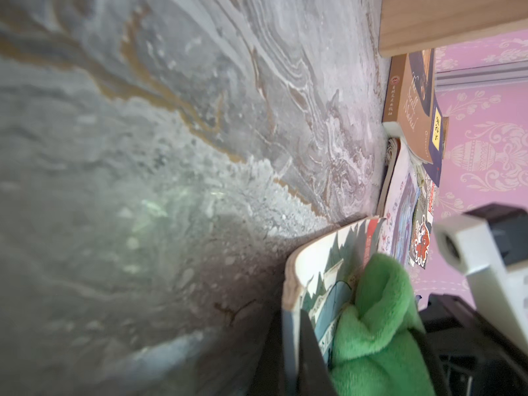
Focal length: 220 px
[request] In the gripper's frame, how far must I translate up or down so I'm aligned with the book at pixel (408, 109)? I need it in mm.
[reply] The up/down offset of the book at pixel (408, 109) from the tool axis, in the tool frame, is 58 mm up.
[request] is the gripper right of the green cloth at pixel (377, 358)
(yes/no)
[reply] No
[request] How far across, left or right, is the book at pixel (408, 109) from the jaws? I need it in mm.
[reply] Measured sideways from the fingers, the position of the book at pixel (408, 109) is 122 mm right.
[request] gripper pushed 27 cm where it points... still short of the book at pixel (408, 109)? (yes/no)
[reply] No
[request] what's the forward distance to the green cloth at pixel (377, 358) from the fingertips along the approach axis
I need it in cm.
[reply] Ignoring sideways offset, the green cloth at pixel (377, 358) is ahead of the fingertips along the approach axis by 2.7 cm.
